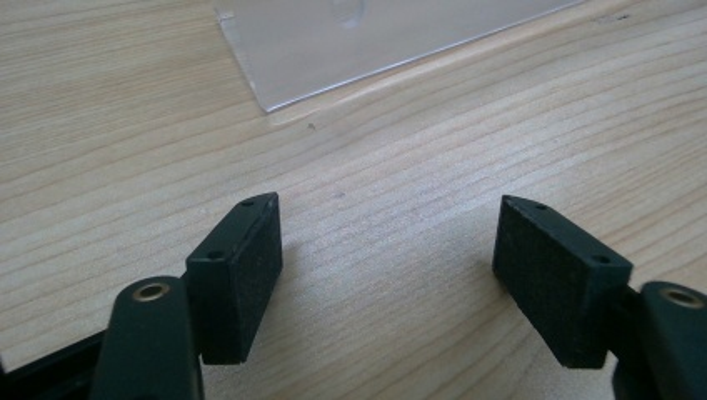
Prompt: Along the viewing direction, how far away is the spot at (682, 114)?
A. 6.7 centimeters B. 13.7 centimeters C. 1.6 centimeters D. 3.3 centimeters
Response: B

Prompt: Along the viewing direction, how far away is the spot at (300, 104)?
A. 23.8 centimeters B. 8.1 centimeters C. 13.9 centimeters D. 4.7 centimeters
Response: C

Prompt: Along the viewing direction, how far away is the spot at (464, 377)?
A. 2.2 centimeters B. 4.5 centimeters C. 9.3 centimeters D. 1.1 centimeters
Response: C

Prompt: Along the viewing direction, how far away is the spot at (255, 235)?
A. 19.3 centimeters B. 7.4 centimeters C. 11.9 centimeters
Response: B

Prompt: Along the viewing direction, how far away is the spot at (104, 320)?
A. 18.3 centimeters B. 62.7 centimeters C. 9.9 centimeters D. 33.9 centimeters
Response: C

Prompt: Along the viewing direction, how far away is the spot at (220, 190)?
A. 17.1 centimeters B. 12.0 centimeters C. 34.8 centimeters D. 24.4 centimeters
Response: B

